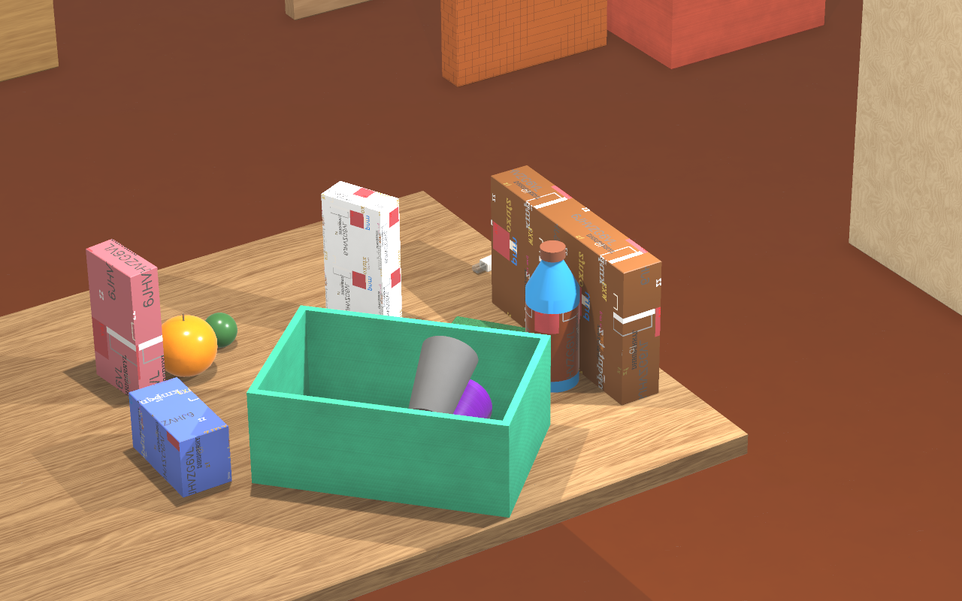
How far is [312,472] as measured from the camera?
3.28m

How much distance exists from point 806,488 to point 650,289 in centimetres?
126.5

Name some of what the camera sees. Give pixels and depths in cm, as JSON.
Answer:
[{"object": "box", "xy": [361, 250], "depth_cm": 352.1}]

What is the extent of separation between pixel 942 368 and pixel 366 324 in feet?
5.72

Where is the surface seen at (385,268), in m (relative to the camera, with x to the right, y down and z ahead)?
(-0.115, -0.038, 3.522)

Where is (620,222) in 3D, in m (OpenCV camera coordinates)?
(0.254, -0.142, 5.344)

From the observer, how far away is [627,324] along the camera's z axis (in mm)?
3394

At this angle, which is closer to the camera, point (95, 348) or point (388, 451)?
point (388, 451)

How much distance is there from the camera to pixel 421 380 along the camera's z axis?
3.28 metres

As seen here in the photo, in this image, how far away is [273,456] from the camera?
3.29 metres

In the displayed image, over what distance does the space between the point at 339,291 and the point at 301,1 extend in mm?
2626

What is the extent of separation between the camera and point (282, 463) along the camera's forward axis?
10.783 feet

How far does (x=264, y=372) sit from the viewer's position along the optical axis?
3.29 metres

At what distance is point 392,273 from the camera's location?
354.0 centimetres

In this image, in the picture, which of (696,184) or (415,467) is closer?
(415,467)

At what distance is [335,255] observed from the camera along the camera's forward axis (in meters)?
3.55

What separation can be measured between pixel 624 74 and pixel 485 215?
0.66 m

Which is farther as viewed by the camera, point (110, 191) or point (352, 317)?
point (110, 191)
